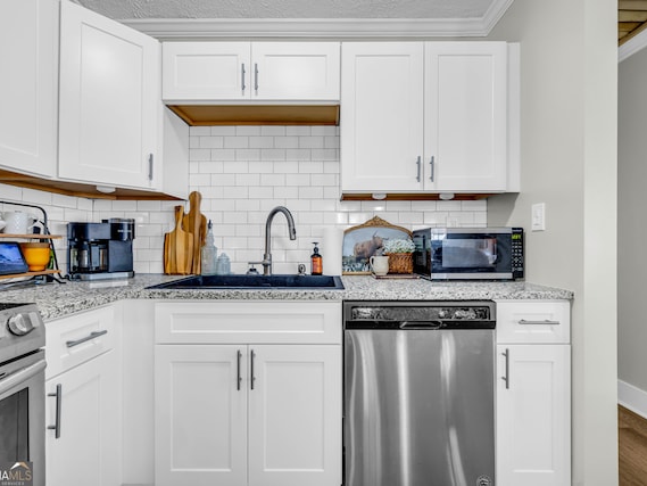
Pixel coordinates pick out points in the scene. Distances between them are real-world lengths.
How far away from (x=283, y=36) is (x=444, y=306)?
1.88m

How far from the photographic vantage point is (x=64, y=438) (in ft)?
4.35

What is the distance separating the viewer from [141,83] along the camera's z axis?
1982mm

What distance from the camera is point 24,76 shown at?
1.51 m

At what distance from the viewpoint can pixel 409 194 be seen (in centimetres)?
217

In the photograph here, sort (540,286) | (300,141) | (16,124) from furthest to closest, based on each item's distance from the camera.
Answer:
(300,141), (540,286), (16,124)

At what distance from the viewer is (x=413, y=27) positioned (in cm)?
238

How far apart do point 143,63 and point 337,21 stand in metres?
1.14

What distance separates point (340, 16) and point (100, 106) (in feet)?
4.72

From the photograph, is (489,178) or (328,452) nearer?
(328,452)

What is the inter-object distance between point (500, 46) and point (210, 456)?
2.41 meters

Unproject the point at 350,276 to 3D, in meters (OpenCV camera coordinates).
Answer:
(0.16, 0.20, 2.35)

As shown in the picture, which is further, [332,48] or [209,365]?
[332,48]

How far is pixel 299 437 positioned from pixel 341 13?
2275 millimetres

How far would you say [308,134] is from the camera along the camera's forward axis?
7.93 feet

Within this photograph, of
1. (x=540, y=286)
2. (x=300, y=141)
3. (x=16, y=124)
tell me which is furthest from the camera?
(x=300, y=141)

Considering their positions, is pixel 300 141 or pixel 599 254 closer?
pixel 599 254

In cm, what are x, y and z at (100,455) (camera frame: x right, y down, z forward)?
(-87, 83, 153)

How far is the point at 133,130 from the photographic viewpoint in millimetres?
1966

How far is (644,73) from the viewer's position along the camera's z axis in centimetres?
262

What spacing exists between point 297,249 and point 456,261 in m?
0.95

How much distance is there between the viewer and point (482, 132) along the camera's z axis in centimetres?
203

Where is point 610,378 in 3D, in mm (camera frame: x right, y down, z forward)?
(1136, 537, 1545)
